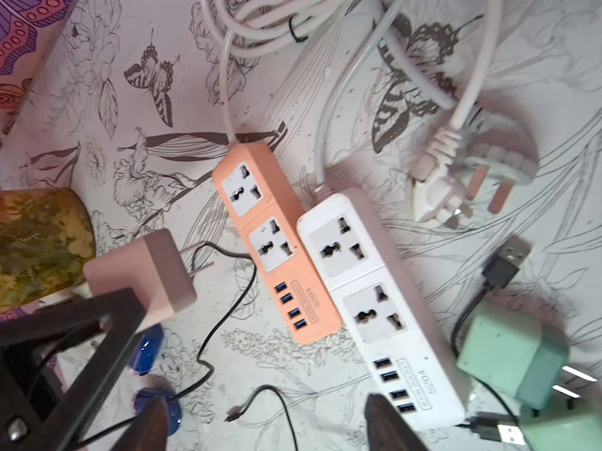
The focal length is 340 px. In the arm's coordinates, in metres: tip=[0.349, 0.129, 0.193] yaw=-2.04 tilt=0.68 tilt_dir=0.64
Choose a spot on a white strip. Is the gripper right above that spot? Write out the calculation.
White strip: pixel (373, 292)
Where the gripper would land: (421, 259)
Error right in the picture ≈ -0.023 m
Error up in the picture ≈ -0.019 m
Picture right, in the arm's axes = (cos(yaw), sin(yaw)) = (cos(-2.04), sin(-2.04)) = (-0.452, -0.892)
Picture up, in the arm's axes = (-sin(yaw), cos(yaw)) = (0.892, -0.452)
Move = error right × picture right + error up × picture up = -0.023 × (-0.452, -0.892) + (-0.019) × (0.892, -0.452) = (-0.007, 0.029) m
Target = tip + move = (0.349, 0.129) + (-0.007, 0.029) = (0.342, 0.158) m
Length of the move = √((-0.007)² + 0.029²) = 0.030 m
Lined up (within 0.02 m)? 0.030 ≥ 0.02, so no
